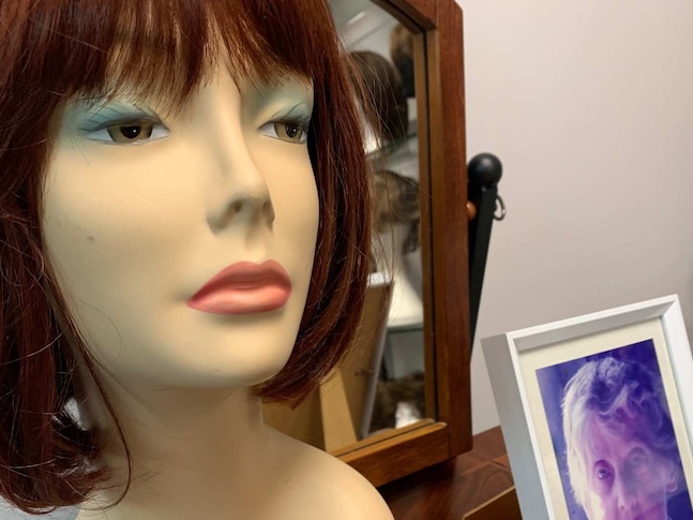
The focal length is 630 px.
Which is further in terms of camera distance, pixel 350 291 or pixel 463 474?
pixel 463 474

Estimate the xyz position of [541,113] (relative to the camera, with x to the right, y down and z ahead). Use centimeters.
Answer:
(30, -23, 98)

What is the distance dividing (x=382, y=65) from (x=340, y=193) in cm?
23

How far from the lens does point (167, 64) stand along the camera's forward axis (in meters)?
0.34

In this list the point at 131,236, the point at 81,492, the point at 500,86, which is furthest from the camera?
the point at 500,86

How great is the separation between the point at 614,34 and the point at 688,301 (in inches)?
22.4

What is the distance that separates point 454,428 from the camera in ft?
2.45

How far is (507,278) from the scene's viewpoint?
1017 millimetres

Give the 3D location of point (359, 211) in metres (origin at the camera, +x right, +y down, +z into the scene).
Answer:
(0.01, -0.04, 0.50)

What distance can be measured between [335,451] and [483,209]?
321 mm

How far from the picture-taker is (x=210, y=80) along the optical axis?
35 cm

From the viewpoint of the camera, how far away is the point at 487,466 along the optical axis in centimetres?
78

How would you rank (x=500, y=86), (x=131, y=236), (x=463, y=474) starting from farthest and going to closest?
1. (x=500, y=86)
2. (x=463, y=474)
3. (x=131, y=236)

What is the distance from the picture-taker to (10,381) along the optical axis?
381mm

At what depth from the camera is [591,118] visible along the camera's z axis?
105cm

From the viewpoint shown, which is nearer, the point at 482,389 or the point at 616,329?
the point at 616,329

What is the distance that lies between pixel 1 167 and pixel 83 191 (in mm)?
49

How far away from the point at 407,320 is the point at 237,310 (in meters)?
0.41

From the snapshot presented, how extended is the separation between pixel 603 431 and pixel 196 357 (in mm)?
367

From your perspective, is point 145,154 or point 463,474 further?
point 463,474

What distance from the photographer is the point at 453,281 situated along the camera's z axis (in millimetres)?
717

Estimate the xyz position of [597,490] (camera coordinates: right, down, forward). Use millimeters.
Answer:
(205, 189, 522)

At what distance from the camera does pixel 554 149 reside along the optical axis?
102 cm
